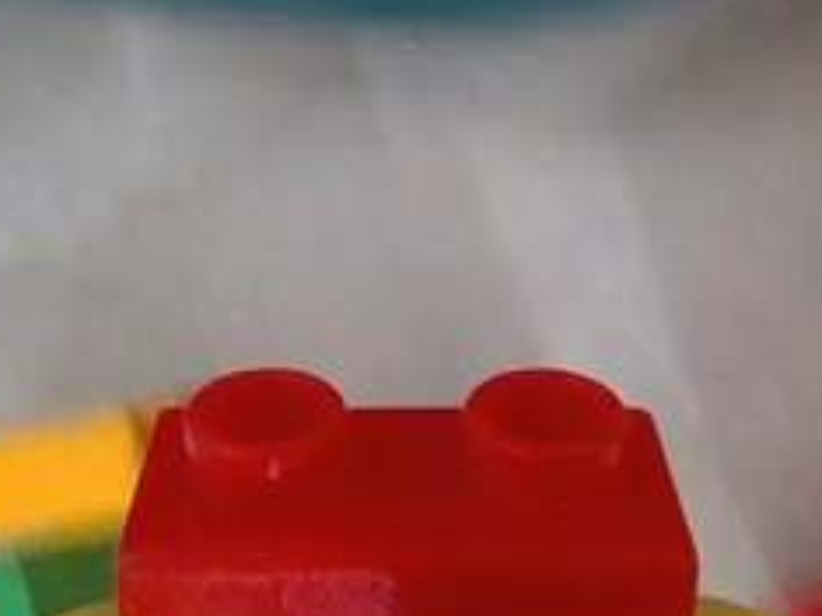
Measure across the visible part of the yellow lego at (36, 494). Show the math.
Real size ≈ 1.7 cm
Edge pixels: (30, 429), (41, 544)
Size in the image = sqrt((41 - 30)^2 + (544 - 429)^2) = 116 px
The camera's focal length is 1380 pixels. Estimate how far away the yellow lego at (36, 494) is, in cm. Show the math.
Distance from the camera = focal length * real size / size in the image = 1380 * 1.7 / 116 = 20.2 cm
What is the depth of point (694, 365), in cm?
19.8
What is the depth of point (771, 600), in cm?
19.3
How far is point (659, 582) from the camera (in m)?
0.06
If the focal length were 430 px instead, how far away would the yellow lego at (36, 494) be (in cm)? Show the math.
Distance from the camera = focal length * real size / size in the image = 430 * 1.7 / 116 = 6.3 cm
